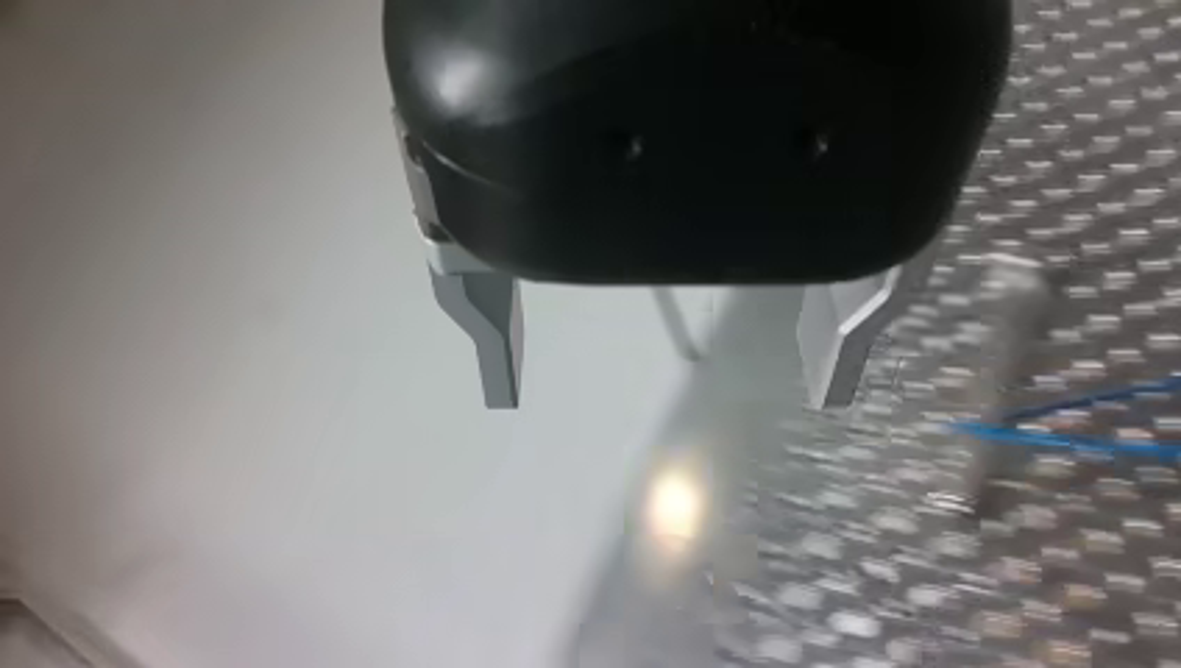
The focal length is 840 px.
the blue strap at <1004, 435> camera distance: 31 cm
